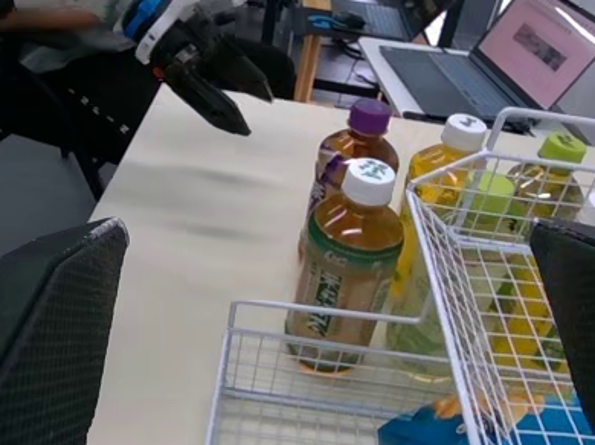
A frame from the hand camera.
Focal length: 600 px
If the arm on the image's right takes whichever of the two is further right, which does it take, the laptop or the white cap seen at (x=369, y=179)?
The laptop.
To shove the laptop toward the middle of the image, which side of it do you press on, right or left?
Right.
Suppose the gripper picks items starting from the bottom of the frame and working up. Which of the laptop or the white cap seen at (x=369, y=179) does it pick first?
The white cap.
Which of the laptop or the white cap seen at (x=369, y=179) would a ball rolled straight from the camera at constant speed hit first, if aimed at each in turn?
The white cap.
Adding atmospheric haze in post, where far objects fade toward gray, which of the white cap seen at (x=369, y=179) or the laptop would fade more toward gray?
The laptop.
